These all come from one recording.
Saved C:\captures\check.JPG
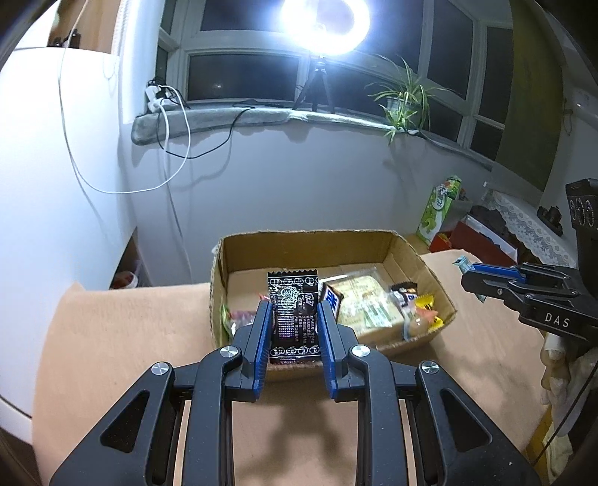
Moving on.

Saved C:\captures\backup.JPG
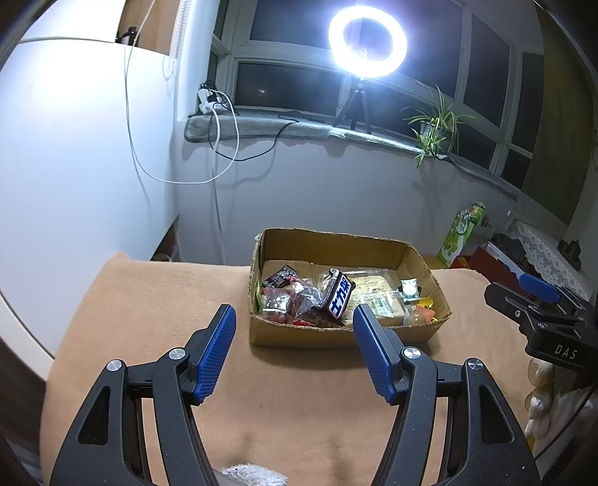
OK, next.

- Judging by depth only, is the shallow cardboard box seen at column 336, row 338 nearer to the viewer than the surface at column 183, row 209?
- Yes.
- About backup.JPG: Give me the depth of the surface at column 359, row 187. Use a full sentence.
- The range from the camera to the surface at column 359, row 187 is 28.3 inches.
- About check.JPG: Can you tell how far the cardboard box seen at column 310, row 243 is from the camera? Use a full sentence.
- The estimated depth of the cardboard box seen at column 310, row 243 from the camera is 12.1 inches.
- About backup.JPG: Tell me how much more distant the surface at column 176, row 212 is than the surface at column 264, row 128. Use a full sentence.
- The surface at column 176, row 212 is farther from the camera than the surface at column 264, row 128 by 4.2 inches.
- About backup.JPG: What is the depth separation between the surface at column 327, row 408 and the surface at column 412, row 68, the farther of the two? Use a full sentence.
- The range offset of the surface at column 412, row 68 beyond the surface at column 327, row 408 is 32.9 inches.
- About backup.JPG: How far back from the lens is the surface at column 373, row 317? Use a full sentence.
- From where the picture was taken, the surface at column 373, row 317 is about 3.9 inches away.
